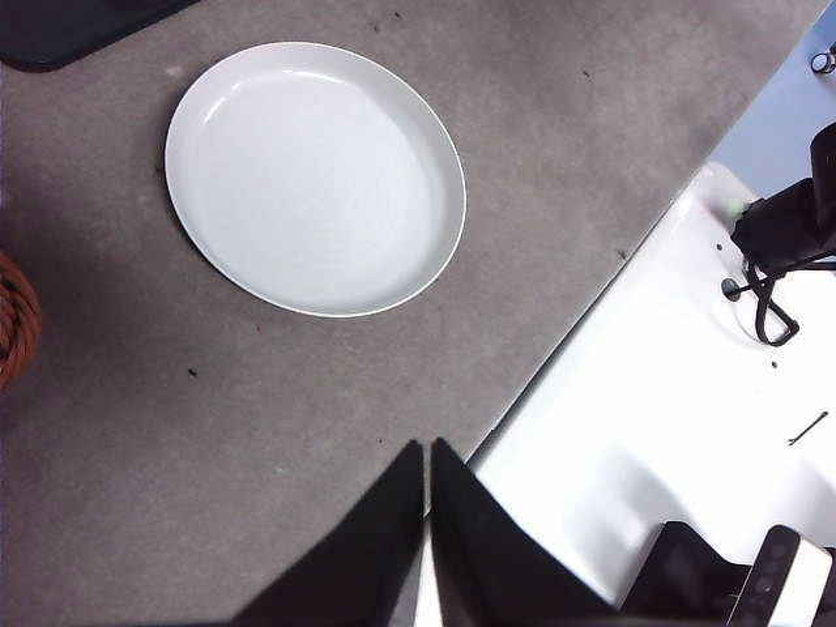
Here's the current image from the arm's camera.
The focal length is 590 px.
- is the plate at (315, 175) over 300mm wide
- no
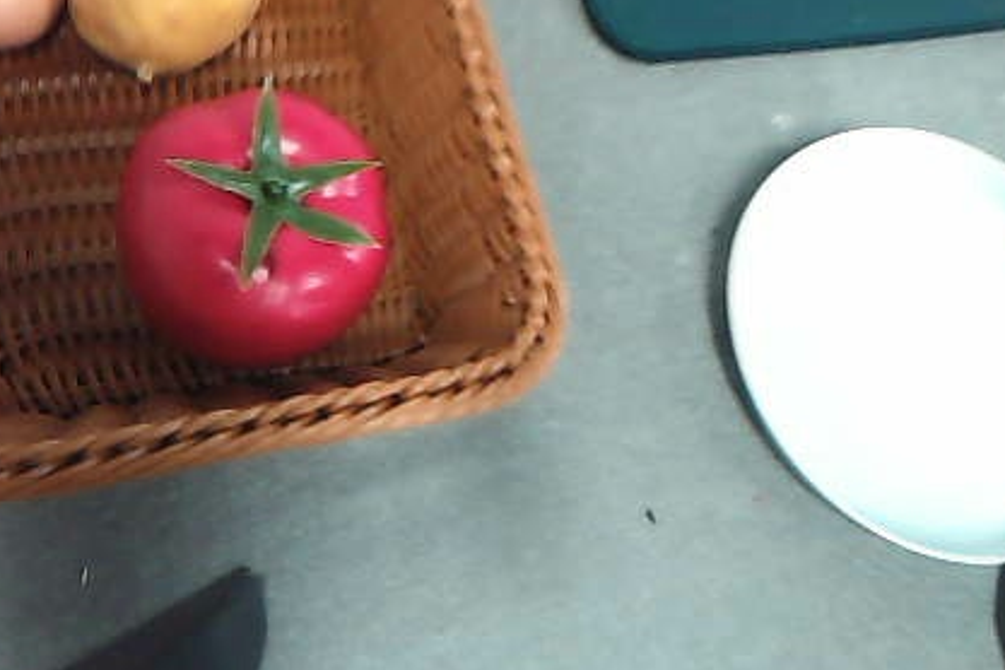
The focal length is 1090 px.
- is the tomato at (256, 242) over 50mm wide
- yes
